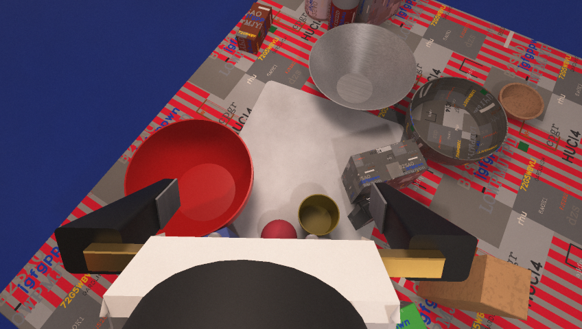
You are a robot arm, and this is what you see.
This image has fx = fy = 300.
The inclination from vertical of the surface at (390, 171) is 90 degrees.
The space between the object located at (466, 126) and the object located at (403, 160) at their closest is 0.029 m.
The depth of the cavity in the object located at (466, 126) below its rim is 0.046 m.
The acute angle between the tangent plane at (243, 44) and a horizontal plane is 90 degrees.
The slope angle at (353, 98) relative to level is 0 degrees.
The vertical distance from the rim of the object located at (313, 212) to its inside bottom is 0.044 m.
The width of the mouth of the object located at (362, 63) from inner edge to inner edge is 0.162 m.
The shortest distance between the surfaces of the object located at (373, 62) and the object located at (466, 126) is 0.013 m.
